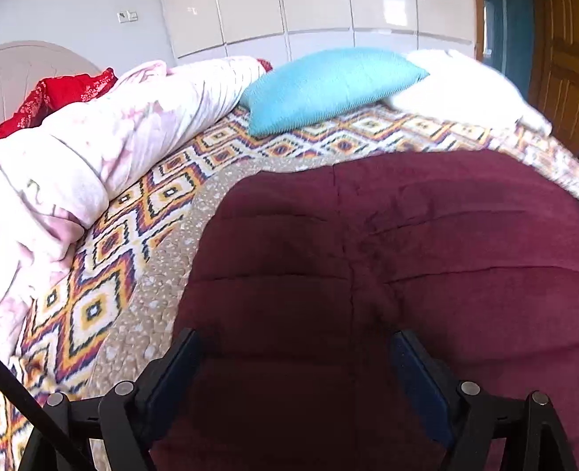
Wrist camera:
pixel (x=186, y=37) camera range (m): 1.499
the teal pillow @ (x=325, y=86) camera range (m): 0.511
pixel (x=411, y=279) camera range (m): 0.139
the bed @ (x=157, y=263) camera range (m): 0.312
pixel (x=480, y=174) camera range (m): 0.201
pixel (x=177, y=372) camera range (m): 0.081
